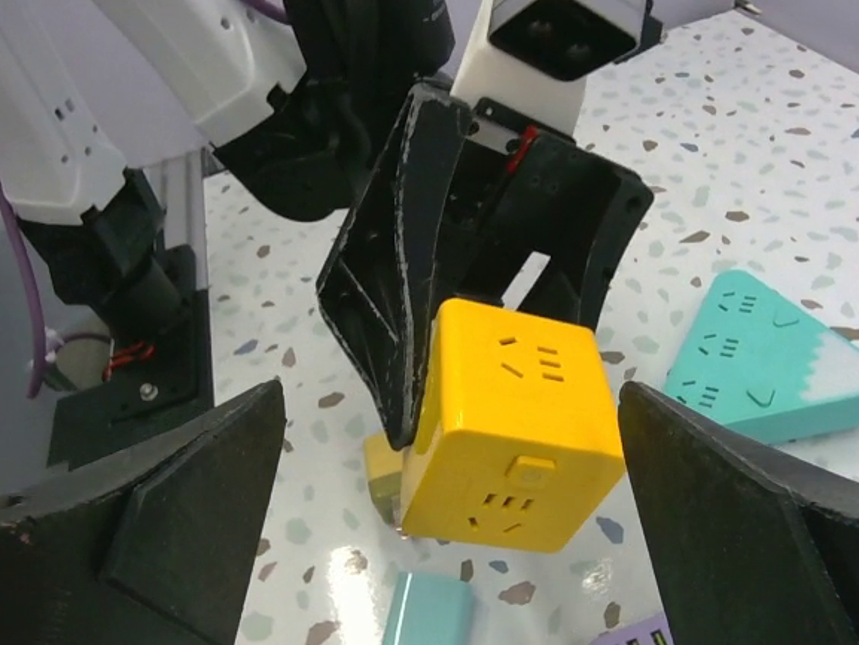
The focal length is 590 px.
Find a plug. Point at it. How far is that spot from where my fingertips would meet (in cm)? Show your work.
Where the fingertips would meet: pixel (449, 396), depth ≈ 14.9 cm
Plug: pixel (432, 607), depth ≈ 30.8 cm
Ahead = object depth − fingertip depth = 30.8 − 14.9 = 15.9 cm
Right of the fingertips ≈ -1.1 cm
Down from the fingertips ≈ 13.0 cm
Straight-line distance = √(ahead² + right² + down²) = √(15.9² + (-1.1)² + 13.0²) = 20.6 cm
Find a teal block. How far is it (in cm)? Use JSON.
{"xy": [759, 368], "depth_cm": 35.5}
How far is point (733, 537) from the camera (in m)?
0.088
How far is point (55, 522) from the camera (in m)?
0.065
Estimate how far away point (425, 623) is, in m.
0.303
